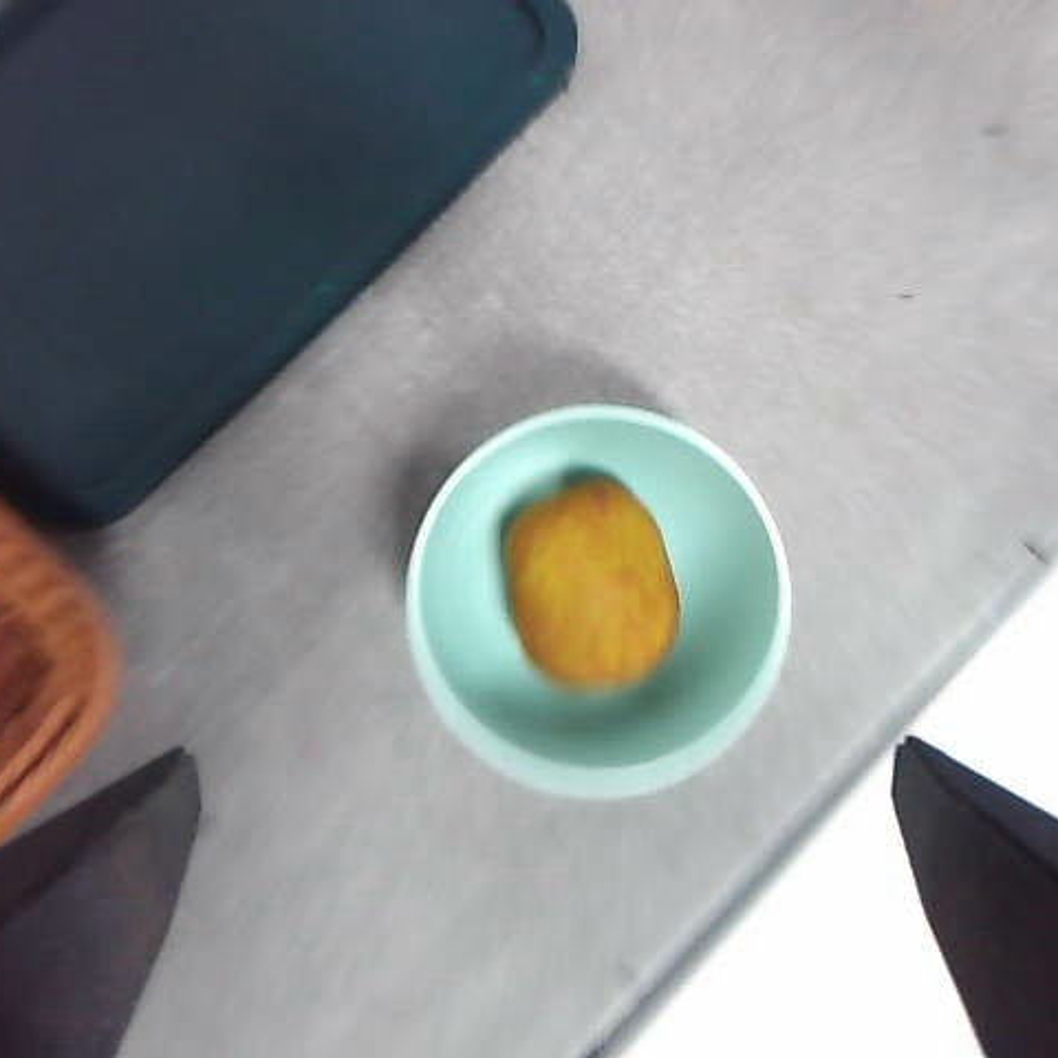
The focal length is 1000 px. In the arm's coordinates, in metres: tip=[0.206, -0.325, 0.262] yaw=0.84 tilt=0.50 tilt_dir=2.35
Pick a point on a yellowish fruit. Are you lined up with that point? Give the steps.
Yellowish fruit: pixel (594, 583)
Where the gripper would land: (533, 708)
Error right in the picture ≈ 0.019 m
Error up in the picture ≈ 0.040 m
Picture right, in the arm's axes = (cos(yaw), sin(yaw)) = (cos(0.84), sin(0.84)) = (0.667, 0.745)
Picture up, in the arm's axes = (-sin(yaw), cos(yaw)) = (-0.745, 0.667)
Move = error right · picture right + error up · picture up = 0.019 · (0.667, 0.745) + 0.040 · (-0.745, 0.667) = (-0.017, 0.041) m
Goal = tip + move = (0.206, -0.325) + (-0.017, 0.041) = (0.189, -0.284) m
Length of the move = √((-0.017)² + 0.041²) = 0.044 m
Lined up (within 0.02 m)? 0.044 ≥ 0.02, so no
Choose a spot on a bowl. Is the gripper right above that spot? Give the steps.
Bowl: pixel (457, 664)
Where the gripper would land: (533, 708)
Error right in the picture ≈ -0.025 m
Error up in the picture ≈ 0.014 m
Picture right, in the arm's axes = (cos(yaw), sin(yaw)) = (cos(0.84), sin(0.84)) = (0.667, 0.745)
Picture up, in the arm's axes = (-sin(yaw), cos(yaw)) = (-0.745, 0.667)
Move = error right · picture right + error up · picture up = -0.025 · (0.667, 0.745) + 0.014 · (-0.745, 0.667) = (-0.027, -0.009) m
Goal = tip + move = (0.206, -0.325) + (-0.027, -0.009) = (0.179, -0.334) m
Length of the move = √((-0.027)² + (-0.009)²) = 0.028 m
Lined up (within 0.02 m)? 0.028 ≥ 0.02, so no
